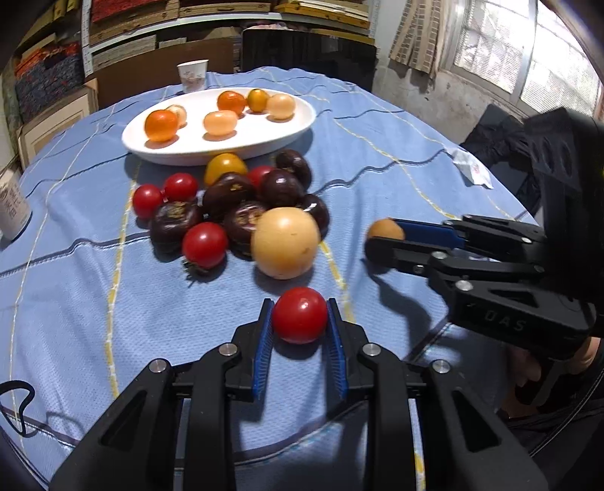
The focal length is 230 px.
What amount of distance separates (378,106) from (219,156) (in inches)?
15.84

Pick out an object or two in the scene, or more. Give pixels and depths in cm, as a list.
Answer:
- red tomato (300, 315): 10.3 cm
- counter (378, 159): 26.4 cm

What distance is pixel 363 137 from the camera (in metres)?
0.304

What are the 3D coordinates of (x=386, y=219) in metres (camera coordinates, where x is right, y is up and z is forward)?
(0.059, 0.020, 0.147)

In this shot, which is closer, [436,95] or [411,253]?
[411,253]

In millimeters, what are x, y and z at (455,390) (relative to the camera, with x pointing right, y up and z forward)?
(49, -44, 50)

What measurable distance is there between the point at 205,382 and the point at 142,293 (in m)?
0.104

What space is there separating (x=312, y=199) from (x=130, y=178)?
21.0 cm

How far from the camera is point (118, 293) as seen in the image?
0.406 feet

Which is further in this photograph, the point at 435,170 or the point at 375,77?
the point at 375,77

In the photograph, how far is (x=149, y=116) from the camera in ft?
0.670

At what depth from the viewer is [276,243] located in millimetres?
123

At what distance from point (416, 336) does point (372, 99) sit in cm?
51.2

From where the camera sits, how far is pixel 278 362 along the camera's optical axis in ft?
0.376

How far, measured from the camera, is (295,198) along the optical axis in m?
0.163

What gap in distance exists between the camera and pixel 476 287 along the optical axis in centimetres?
7.6

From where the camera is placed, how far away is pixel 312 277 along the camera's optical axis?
0.152 metres

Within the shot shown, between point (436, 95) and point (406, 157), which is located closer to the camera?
point (406, 157)
